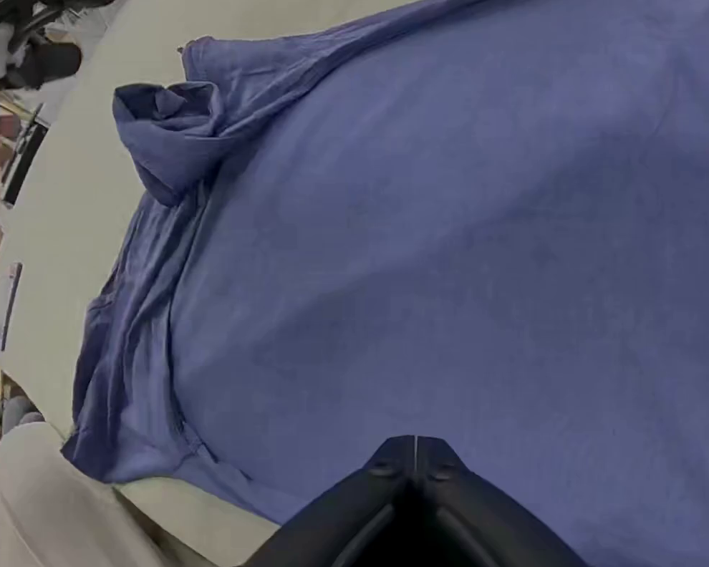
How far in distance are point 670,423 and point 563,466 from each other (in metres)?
0.05

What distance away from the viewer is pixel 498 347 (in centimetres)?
18.2

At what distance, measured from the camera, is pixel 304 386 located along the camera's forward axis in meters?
0.23

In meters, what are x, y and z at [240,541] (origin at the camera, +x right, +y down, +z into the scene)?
(-0.077, 0.162, 0.222)

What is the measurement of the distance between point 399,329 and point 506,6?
23.8cm

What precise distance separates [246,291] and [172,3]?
72.9 cm

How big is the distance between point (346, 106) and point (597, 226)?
18.7 centimetres

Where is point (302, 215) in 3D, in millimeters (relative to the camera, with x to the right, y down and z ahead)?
(-34, -44, 260)

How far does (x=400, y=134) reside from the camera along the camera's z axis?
0.782 ft

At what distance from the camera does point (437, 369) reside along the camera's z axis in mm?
195

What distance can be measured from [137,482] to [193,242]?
0.20m

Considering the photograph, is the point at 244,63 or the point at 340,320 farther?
the point at 244,63

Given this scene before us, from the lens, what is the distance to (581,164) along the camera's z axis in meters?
0.18

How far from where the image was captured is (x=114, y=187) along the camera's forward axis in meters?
0.45

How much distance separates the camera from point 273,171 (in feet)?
0.94

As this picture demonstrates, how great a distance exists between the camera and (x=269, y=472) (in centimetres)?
22.3

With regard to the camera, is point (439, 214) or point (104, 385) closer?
point (439, 214)

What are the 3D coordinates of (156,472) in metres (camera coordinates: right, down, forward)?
(-0.153, 0.140, 0.268)

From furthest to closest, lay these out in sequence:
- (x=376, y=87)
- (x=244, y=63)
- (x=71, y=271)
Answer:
(x=71, y=271) → (x=244, y=63) → (x=376, y=87)

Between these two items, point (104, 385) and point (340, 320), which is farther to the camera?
point (104, 385)

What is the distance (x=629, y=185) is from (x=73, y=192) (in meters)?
0.70

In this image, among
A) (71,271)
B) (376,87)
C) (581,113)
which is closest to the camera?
(581,113)

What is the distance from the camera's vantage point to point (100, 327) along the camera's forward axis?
0.34 m
